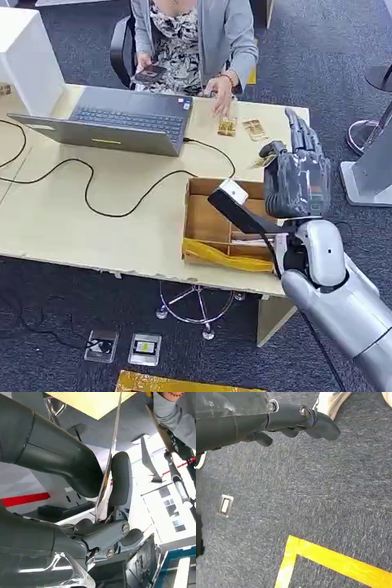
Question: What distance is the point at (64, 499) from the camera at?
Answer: 3.7 ft

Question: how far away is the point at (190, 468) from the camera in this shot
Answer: 5.8 ft

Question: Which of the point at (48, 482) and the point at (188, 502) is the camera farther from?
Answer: the point at (188, 502)

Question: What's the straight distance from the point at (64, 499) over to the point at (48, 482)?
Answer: 0.5 ft

